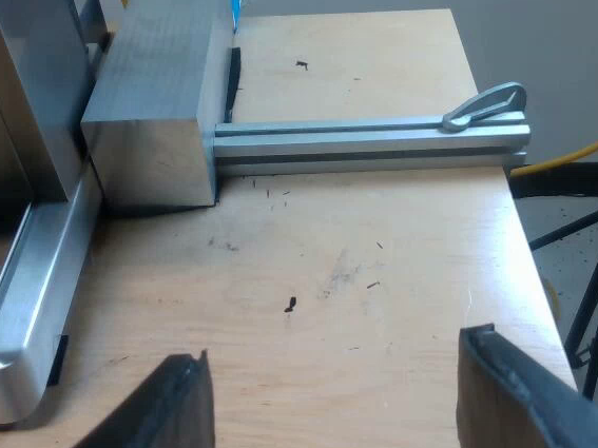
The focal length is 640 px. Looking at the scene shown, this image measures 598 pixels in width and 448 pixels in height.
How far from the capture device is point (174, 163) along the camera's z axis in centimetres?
45.4

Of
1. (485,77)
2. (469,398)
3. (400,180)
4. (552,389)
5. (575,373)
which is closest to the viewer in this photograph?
(552,389)

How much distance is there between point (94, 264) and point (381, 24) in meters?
0.40

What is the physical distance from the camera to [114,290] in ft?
1.41

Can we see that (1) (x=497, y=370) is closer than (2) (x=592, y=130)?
Yes

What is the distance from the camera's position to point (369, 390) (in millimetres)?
365

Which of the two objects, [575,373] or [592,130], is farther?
[592,130]

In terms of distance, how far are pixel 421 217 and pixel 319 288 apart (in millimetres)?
100

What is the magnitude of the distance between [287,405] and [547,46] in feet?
3.75

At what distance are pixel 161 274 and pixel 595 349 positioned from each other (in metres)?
0.82

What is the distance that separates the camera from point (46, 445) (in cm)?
35.2

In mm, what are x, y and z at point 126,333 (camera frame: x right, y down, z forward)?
(-107, 68, 404)

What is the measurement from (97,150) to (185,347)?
5.89 inches

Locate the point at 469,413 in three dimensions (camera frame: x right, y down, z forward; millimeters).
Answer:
(31, 34, 115)

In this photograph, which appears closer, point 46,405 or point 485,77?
point 46,405

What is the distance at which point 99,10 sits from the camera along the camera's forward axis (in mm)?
661

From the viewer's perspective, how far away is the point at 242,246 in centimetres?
45.5

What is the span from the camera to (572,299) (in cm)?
140.6

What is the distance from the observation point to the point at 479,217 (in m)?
0.47

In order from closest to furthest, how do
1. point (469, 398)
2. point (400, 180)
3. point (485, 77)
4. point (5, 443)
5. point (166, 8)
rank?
point (469, 398) → point (5, 443) → point (400, 180) → point (166, 8) → point (485, 77)

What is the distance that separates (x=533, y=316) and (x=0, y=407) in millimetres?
308

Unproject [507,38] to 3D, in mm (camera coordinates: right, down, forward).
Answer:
(408, -362, 1267)

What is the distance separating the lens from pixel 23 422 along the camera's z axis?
1.190 ft
